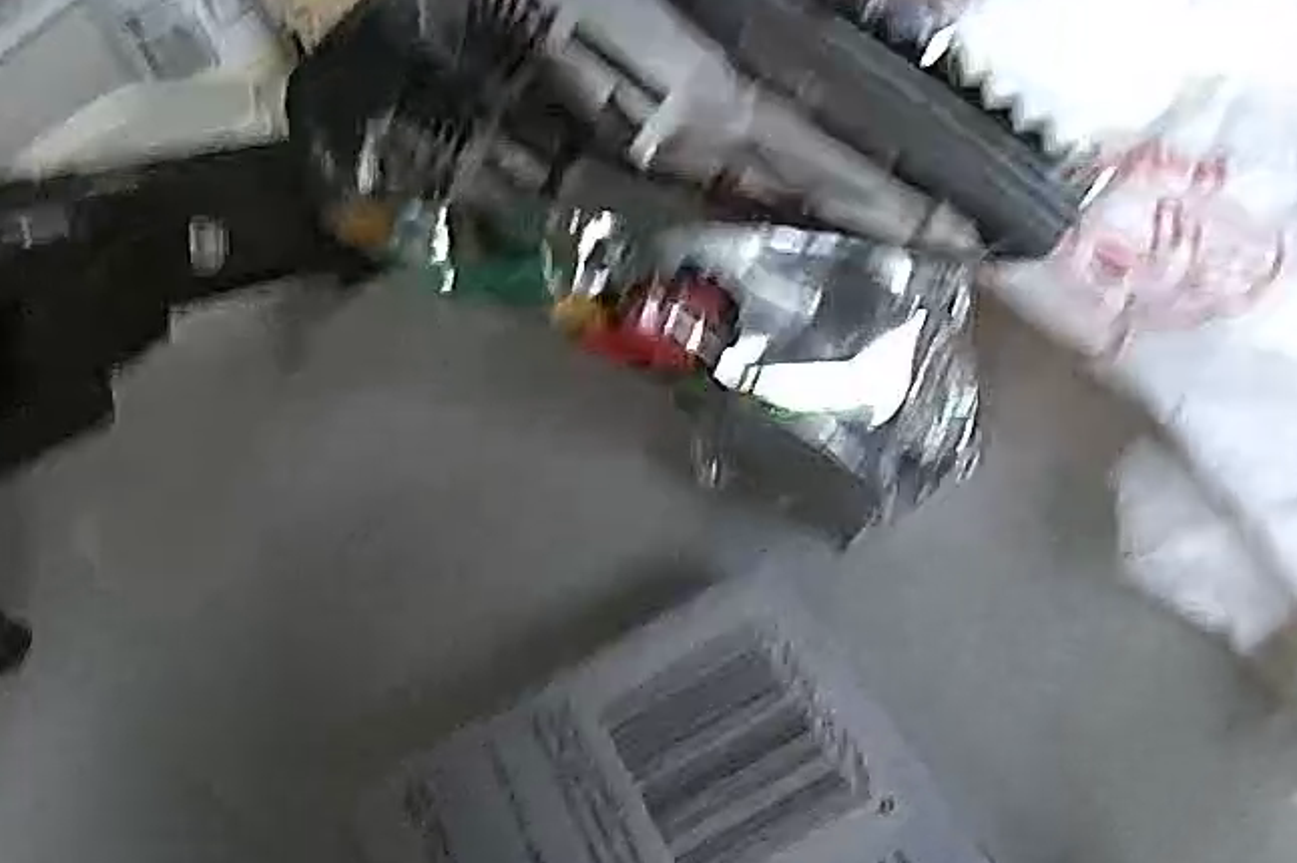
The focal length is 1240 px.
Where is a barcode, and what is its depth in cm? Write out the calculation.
Pixel: (729, 753)
Edge pixels: (645, 807), (815, 704)
Size in the image = √((815 - 645)² + (807 - 704)²) = 199 px
Actual size ≈ 2.6 cm
Distance from the camera = focal length × actual size / size in the image = 1240 × 2.6 / 199 = 16.2 cm
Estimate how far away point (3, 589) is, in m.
0.228
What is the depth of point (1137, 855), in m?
0.140
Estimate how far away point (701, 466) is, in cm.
19.2
